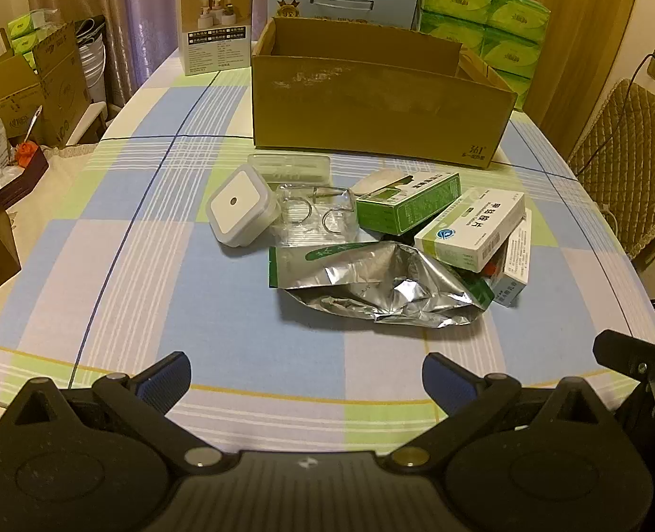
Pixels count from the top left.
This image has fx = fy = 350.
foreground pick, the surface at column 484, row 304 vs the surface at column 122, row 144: the surface at column 484, row 304
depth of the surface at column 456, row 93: 0.37 m
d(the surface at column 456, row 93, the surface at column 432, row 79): 0.04 m
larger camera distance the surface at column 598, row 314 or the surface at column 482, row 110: the surface at column 482, row 110
